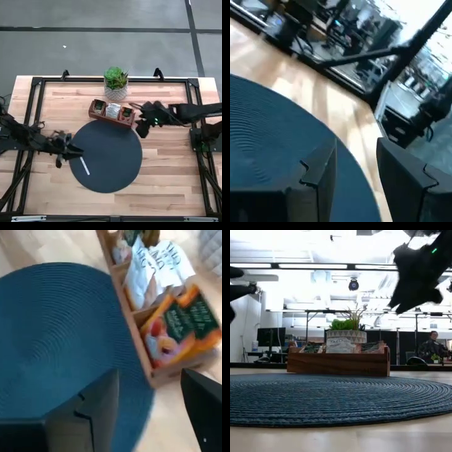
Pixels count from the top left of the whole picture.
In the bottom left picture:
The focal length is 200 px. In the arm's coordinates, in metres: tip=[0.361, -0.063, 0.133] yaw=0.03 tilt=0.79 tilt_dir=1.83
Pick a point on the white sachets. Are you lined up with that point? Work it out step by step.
White sachets: pixel (153, 267)
Spot straight below the gripper: (169, 403)
Gap right in the image: about -0.004 m
Gap up in the image: about 0.141 m
Image right, in the arm's axes = (cos(yaw), sin(yaw)) = (cos(0.03), sin(0.03)) = (1.000, 0.030)
Image up, in the arm's axes = (-sin(yaw), cos(yaw)) = (-0.030, 1.000)
Move = gap right * image right + gap up * image up = -0.004 * (1.000, 0.030) + 0.141 * (-0.030, 1.000) = (-0.008, 0.141) m
Target = tip + move = (0.361, -0.063) + (-0.008, 0.141) = (0.353, 0.078) m
Length of the move = sqrt((-0.008)^2 + 0.141^2) = 0.141 m
Lined up (within 0.02 m)? 0.141 >= 0.02, so no
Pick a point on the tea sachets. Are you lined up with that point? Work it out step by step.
Tea sachets: pixel (139, 274)
Spot straight below the gripper: (169, 403)
Gap right in the image: about -0.020 m
Gap up in the image: about 0.136 m
Image right, in the arm's axes = (cos(yaw), sin(yaw)) = (cos(0.03), sin(0.03)) = (1.000, 0.030)
Image up, in the arm's axes = (-sin(yaw), cos(yaw)) = (-0.030, 1.000)
Move = gap right * image right + gap up * image up = -0.020 * (1.000, 0.030) + 0.136 * (-0.030, 1.000) = (-0.024, 0.135) m
Target = tip + move = (0.361, -0.063) + (-0.024, 0.135) = (0.337, 0.072) m
Length of the move = sqrt((-0.024)^2 + 0.135^2) = 0.137 m
Lined up (within 0.02 m)? 0.137 >= 0.02, so no
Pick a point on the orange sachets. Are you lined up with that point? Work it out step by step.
Orange sachets: pixel (180, 328)
Spot straight below the gripper: (169, 403)
Gap right in the image: about 0.020 m
Gap up in the image: about 0.068 m
Image right, in the arm's axes = (cos(yaw), sin(yaw)) = (cos(0.03), sin(0.03)) = (1.000, 0.030)
Image up, in the arm's axes = (-sin(yaw), cos(yaw)) = (-0.030, 1.000)
Move = gap right * image right + gap up * image up = 0.020 * (1.000, 0.030) + 0.068 * (-0.030, 1.000) = (0.018, 0.069) m
Target = tip + move = (0.361, -0.063) + (0.018, 0.069) = (0.379, 0.006) m
Length of the move = sqrt(0.018^2 + 0.069^2) = 0.071 m
Lined up (within 0.02 m)? 0.071 >= 0.02, so no
